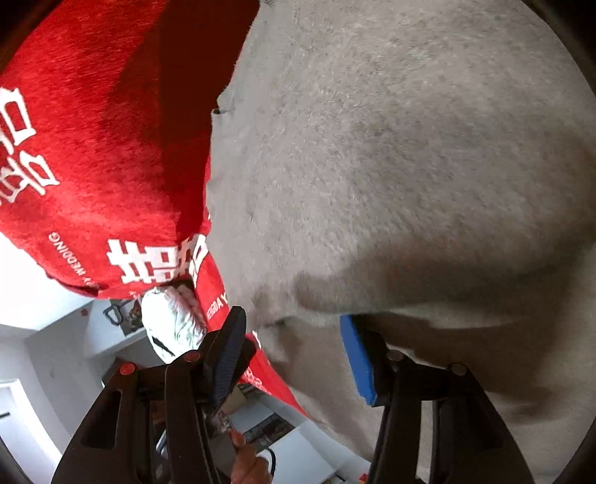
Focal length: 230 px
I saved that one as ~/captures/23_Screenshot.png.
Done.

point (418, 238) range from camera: 0.07 m.
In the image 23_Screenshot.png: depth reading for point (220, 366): 0.08 m.
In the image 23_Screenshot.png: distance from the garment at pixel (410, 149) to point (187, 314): 0.82 m.
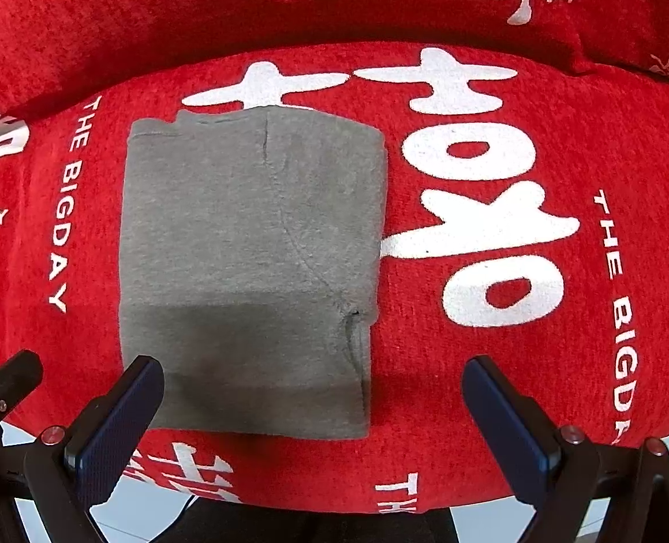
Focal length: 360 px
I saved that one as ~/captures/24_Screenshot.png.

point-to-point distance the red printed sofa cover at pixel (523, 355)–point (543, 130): 0.22 m.
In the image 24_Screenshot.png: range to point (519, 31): 0.28 m.
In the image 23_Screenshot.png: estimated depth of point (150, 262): 0.53 m.
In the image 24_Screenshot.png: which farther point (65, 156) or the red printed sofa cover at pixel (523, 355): Point (65, 156).
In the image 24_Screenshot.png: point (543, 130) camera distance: 0.30 m.
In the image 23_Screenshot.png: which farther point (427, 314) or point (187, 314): Point (187, 314).
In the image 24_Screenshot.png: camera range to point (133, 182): 0.28 m.
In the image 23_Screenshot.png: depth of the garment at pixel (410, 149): 0.06 m.
